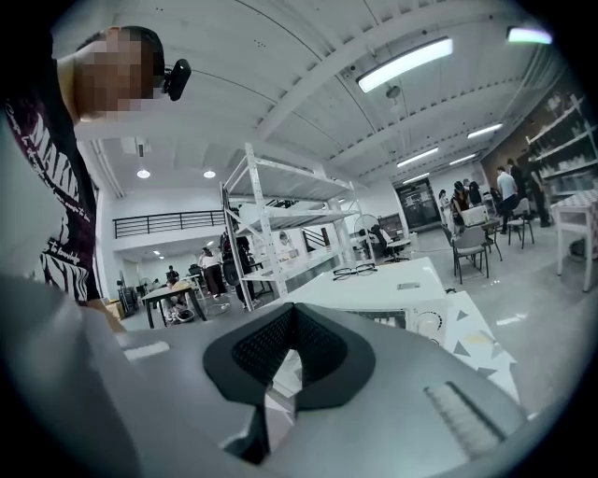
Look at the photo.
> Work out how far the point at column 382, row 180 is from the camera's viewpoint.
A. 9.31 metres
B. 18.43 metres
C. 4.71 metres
C
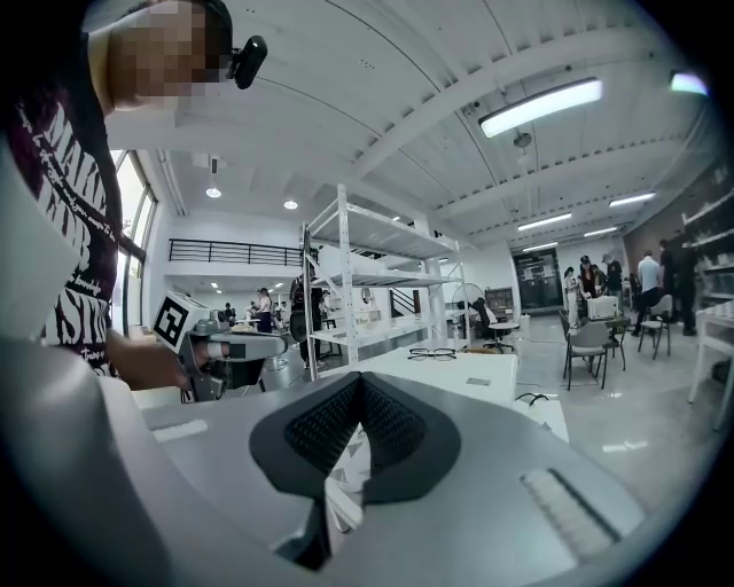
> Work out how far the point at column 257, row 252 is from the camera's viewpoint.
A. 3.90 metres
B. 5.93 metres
B
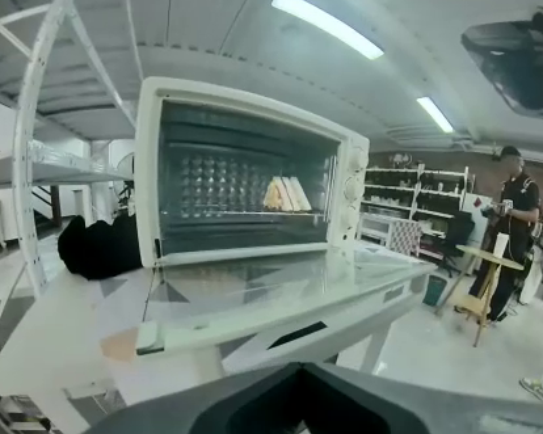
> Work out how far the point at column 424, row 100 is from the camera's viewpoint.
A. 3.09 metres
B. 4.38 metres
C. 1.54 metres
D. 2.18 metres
D
